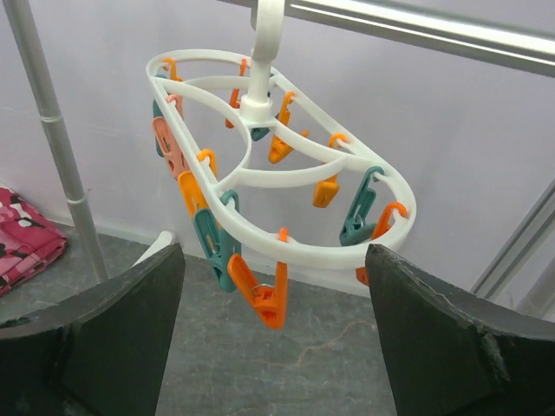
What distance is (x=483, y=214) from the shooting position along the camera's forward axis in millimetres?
598

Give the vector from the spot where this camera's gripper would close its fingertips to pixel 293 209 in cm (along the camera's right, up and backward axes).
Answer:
(3.1, 1.5, -52.7)

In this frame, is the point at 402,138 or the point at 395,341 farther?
the point at 402,138

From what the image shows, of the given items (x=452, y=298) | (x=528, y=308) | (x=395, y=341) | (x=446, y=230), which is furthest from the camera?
(x=446, y=230)

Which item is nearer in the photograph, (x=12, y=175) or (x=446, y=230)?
(x=446, y=230)

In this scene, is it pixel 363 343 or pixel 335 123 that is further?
pixel 363 343

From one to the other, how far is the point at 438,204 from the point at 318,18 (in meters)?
0.468

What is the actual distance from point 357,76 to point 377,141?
0.342ft

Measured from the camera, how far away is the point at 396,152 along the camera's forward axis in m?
0.564

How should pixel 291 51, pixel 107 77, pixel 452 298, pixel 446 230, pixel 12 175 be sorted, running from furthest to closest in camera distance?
pixel 12 175, pixel 446 230, pixel 107 77, pixel 291 51, pixel 452 298

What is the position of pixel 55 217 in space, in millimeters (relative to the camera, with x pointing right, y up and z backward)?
(-483, -22, -810)

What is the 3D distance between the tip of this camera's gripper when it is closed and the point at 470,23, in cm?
14.9

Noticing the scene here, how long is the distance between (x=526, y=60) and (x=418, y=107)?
35.1 centimetres

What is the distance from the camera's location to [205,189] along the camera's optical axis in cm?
22.3

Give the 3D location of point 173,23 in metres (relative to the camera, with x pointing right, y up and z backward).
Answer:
(-0.144, 0.254, -0.515)

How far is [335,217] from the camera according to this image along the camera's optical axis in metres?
0.668

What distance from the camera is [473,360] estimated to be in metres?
0.068

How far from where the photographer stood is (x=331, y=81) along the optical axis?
51.8 cm

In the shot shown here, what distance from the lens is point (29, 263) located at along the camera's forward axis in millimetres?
667

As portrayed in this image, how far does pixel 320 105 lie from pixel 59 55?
1.362ft

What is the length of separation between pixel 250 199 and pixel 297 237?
119 millimetres

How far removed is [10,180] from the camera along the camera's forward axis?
0.788 m

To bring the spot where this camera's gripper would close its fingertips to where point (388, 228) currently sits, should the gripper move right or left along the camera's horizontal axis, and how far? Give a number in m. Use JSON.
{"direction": "right", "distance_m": 0.066}

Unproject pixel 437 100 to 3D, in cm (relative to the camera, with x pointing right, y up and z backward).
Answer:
(21.7, 14.6, -50.4)

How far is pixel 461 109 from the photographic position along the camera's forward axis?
1.656 feet

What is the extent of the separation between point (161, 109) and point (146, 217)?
525 mm

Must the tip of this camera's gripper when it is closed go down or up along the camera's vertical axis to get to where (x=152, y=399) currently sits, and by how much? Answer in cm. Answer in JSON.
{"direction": "down", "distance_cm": 4.0}
